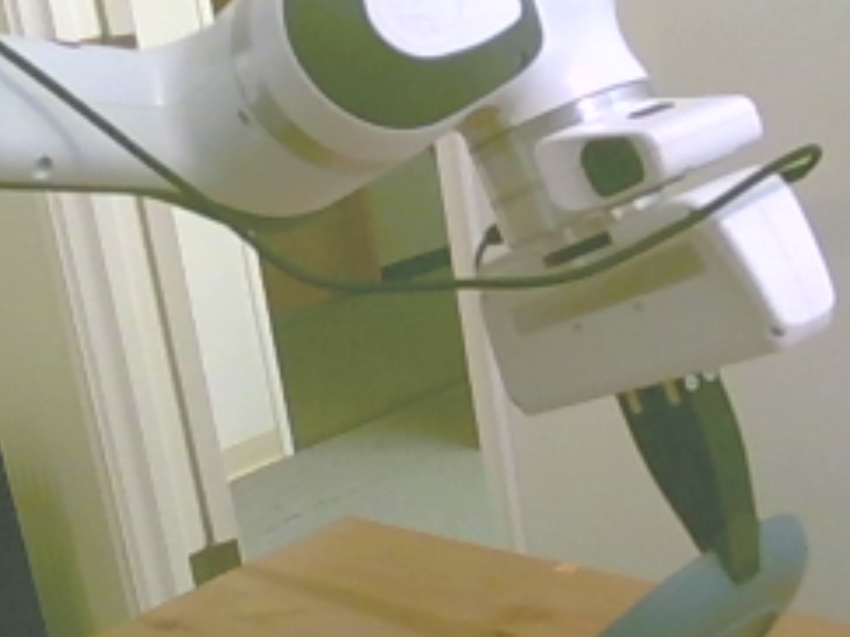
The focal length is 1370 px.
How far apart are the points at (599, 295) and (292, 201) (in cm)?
14.1
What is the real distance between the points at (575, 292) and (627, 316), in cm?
3.6
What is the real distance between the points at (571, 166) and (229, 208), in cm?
16.0
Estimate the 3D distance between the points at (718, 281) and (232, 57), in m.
0.212
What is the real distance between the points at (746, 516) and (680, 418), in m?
0.056
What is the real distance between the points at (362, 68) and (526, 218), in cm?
11.1
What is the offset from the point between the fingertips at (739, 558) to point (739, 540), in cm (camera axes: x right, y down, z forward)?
-0.2, -1.0, -1.2
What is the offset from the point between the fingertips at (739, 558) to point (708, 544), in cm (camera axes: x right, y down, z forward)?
-1.5, -0.7, -0.5
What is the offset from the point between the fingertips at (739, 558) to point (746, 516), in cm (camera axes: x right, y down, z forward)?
0.2, -2.0, -0.9
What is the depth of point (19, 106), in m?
0.542
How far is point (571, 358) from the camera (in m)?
0.640
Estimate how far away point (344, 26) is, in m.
0.503
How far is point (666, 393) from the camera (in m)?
0.609
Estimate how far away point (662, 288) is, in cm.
57.7
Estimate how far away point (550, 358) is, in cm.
65.3
